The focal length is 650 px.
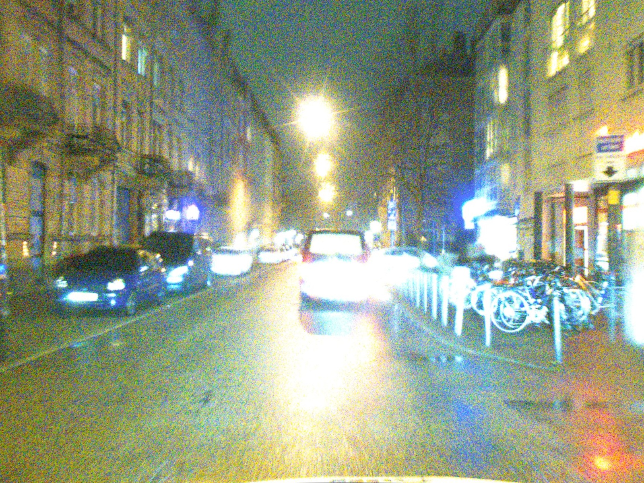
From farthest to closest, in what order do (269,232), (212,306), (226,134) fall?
(269,232) → (226,134) → (212,306)

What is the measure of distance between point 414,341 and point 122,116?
833 inches

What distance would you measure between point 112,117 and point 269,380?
2165cm

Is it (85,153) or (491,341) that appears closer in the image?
(491,341)

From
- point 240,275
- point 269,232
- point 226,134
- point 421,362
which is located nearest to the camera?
point 421,362

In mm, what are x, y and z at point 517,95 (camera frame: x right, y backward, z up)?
(10606, -34741, 7529)

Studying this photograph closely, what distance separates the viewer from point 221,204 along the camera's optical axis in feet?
163

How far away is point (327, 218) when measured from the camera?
16298 mm

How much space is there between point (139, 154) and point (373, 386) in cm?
2622

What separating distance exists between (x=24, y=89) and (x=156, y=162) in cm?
1507

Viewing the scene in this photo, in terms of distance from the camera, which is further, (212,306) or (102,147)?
(102,147)

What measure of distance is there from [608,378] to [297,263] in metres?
9.52

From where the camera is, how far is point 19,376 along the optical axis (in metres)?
8.08

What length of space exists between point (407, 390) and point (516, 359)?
2685 mm

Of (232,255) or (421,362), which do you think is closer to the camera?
(421,362)

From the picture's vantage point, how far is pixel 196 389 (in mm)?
7373

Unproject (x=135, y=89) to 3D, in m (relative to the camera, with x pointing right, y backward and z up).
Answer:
(-8.40, -29.57, 6.50)

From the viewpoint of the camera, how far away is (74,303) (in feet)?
45.8

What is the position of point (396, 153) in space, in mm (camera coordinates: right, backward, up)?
(3663, -31809, 4114)

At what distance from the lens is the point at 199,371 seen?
822cm

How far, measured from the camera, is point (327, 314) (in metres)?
16.2

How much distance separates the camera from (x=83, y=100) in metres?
23.9

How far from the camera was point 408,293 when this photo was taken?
811 inches
